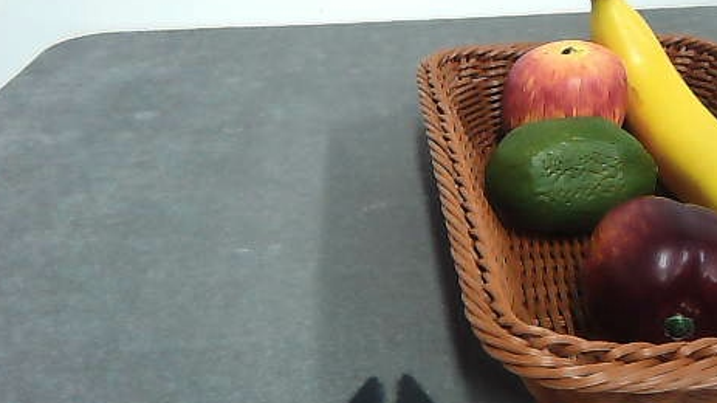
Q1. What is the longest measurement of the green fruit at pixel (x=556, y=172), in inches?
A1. That's around 3.2 inches.

